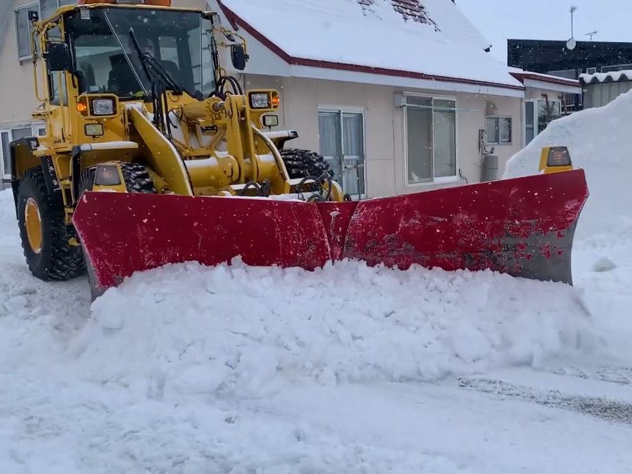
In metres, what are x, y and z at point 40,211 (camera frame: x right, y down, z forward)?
(-2.77, -0.25, 6.84)

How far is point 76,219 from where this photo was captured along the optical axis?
464cm

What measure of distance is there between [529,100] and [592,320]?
1567cm

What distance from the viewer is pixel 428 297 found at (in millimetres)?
4508

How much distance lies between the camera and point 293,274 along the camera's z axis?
179 inches

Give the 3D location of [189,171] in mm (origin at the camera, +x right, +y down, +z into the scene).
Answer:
(-1042, -541, 5628)

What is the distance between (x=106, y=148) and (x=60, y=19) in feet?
4.85

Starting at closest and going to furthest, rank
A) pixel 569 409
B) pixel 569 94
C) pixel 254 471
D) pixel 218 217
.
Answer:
1. pixel 254 471
2. pixel 569 409
3. pixel 218 217
4. pixel 569 94

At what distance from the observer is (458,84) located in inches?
551

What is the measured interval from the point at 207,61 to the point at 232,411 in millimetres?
4269

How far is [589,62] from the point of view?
30.9 metres

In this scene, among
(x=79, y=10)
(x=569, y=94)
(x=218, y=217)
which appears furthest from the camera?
(x=569, y=94)

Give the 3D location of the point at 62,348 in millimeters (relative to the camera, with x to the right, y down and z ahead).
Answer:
(-1706, 752, 4586)

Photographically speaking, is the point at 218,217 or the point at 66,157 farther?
the point at 66,157

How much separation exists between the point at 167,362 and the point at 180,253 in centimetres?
100

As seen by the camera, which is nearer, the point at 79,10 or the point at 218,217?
the point at 218,217

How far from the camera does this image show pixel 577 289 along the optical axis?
4.75m

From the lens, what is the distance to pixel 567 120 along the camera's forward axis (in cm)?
909

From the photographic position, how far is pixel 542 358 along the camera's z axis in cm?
418

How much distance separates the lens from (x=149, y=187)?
5256 mm

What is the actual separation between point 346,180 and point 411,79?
221 cm

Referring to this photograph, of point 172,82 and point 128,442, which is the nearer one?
point 128,442

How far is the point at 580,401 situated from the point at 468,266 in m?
1.45
